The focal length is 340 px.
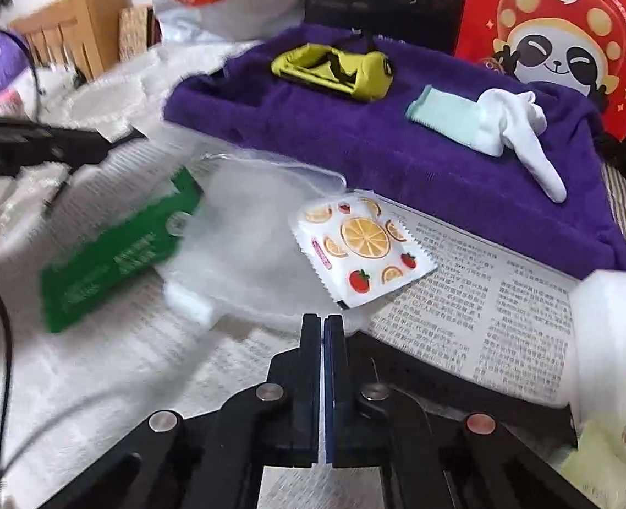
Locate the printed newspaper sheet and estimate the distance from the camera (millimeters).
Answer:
(508, 304), 158 millimeters

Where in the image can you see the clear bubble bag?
[248,249]

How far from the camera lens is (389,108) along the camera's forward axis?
0.27m

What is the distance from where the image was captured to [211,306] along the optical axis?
0.485ft

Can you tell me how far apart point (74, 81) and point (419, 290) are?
1.26 m

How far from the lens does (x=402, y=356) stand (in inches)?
5.79

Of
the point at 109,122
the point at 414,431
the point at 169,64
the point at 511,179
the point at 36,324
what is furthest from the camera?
the point at 169,64

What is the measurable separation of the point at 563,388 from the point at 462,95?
274 millimetres

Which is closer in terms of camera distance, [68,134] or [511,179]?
[68,134]

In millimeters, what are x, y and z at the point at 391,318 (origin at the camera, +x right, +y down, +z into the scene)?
(38, 31, 158)

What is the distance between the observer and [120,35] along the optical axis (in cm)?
65.7

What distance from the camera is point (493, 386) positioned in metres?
0.14

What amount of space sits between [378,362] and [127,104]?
1.147ft

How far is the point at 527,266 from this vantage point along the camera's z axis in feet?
0.55

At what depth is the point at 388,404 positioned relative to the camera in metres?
0.07

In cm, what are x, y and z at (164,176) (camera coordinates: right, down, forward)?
(-10.6, -5.4, 21.9)

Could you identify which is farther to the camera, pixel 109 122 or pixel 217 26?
pixel 217 26

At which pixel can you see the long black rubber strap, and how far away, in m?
(480,387), 0.135 m

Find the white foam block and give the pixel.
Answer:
[612,332]

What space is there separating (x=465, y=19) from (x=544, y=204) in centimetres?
22.9

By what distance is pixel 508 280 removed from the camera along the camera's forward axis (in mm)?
166

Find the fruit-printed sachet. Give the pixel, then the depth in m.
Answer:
[364, 249], 0.172 m
